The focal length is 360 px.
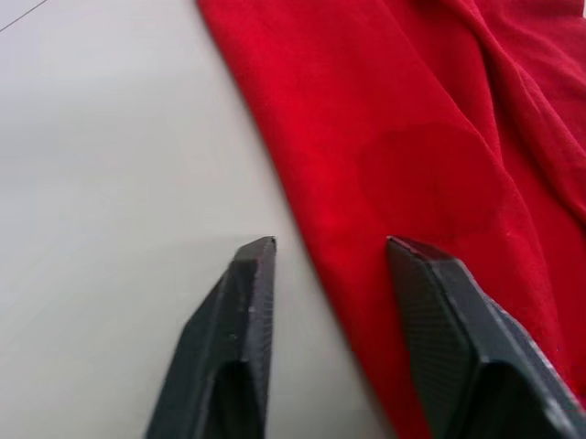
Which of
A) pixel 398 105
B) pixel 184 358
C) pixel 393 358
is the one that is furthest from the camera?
pixel 398 105

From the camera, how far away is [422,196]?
10.6 cm

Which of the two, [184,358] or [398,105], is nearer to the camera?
[184,358]

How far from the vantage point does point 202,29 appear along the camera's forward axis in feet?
0.508

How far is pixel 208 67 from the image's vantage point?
146 mm

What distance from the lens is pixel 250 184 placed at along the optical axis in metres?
0.122

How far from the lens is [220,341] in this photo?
0.200ft

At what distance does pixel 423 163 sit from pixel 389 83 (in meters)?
0.034

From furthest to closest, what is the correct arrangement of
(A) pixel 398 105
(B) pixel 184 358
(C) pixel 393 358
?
1. (A) pixel 398 105
2. (C) pixel 393 358
3. (B) pixel 184 358

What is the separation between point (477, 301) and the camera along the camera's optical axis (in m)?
0.063

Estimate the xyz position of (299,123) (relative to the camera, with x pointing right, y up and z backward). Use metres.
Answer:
(0.002, 0.031, -0.117)

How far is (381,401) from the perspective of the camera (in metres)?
0.083

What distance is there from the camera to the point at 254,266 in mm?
74

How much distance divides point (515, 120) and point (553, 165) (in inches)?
0.79

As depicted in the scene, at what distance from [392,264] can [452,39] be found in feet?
0.308

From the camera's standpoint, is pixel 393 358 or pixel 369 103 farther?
pixel 369 103

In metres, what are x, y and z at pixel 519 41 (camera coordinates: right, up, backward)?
(0.087, 0.068, -0.137)

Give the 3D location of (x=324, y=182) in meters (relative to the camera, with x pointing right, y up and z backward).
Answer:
(0.009, 0.011, -0.107)

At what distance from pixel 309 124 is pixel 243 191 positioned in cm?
3.1

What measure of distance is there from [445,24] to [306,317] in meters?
0.122

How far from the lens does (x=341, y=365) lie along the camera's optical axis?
0.303ft

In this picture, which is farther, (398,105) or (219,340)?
(398,105)
